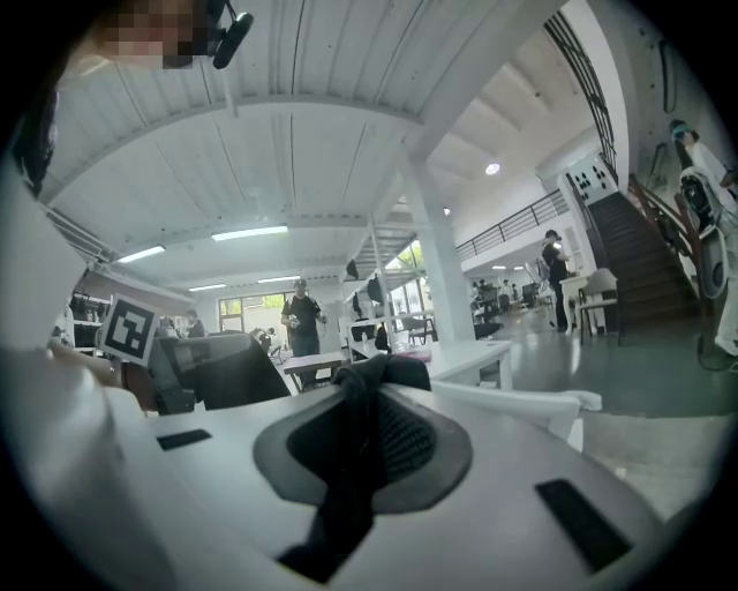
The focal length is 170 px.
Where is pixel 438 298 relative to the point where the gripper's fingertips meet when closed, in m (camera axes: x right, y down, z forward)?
(0.586, -0.036, 1.338)

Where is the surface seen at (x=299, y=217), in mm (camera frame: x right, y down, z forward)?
(-1237, -1346, 2687)

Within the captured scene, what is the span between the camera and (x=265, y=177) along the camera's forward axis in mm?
1703

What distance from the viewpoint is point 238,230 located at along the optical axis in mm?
2042

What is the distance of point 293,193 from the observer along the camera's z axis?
6.938 ft

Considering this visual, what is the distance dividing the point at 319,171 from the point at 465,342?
7.948 feet

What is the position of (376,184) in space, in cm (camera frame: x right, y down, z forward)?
(6.9, -163.7, 227.0)

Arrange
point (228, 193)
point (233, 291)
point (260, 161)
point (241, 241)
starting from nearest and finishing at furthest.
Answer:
point (260, 161) → point (228, 193) → point (241, 241) → point (233, 291)

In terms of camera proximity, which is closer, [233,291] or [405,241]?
[405,241]

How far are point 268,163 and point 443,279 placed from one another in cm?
225.6

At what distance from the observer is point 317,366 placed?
1.785 meters

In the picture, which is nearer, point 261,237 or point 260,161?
point 260,161

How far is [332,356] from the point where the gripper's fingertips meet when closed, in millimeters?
2234

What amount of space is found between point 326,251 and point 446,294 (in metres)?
3.556

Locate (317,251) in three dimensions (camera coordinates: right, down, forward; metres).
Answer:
(-1.333, -1.120, 4.100)

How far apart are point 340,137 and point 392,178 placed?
2.570ft

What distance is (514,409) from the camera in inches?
7.78

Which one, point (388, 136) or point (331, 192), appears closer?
point (388, 136)

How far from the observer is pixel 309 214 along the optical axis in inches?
105.31

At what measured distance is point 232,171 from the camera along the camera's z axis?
1429 millimetres

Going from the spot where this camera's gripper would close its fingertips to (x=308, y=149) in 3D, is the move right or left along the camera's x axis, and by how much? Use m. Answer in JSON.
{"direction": "left", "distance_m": 0.686}

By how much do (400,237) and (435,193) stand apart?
0.590 meters

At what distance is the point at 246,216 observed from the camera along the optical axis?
2.255 meters

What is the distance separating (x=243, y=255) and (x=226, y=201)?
6.097 ft

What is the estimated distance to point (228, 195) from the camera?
1.748 meters

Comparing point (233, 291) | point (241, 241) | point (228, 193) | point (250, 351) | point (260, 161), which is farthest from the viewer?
point (233, 291)

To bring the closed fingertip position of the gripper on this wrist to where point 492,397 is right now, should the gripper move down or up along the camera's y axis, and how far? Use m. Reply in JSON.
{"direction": "down", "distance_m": 0.116}
